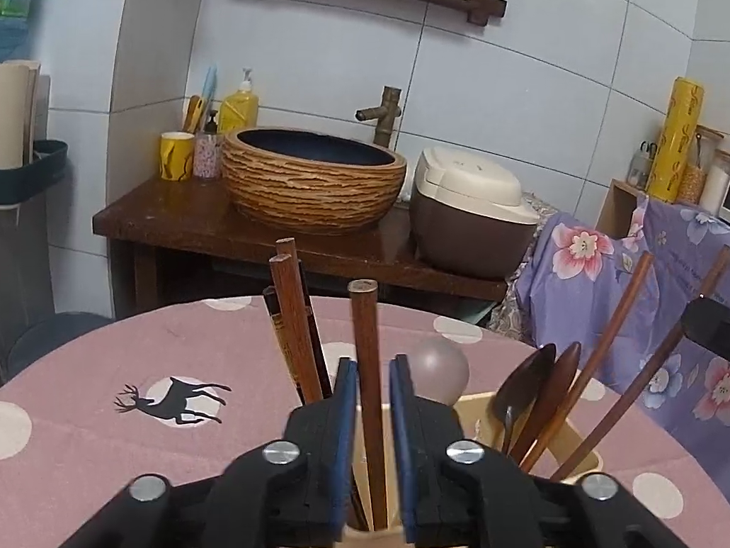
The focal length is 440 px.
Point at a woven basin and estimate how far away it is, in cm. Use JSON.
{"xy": [299, 180], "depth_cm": 71.5}
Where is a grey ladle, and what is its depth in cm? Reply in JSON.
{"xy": [527, 378], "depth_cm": 21.5}
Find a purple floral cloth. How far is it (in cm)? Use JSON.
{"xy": [719, 424], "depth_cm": 58.7}
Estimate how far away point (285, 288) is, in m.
0.144
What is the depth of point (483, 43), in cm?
102.6
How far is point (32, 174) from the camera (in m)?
0.535
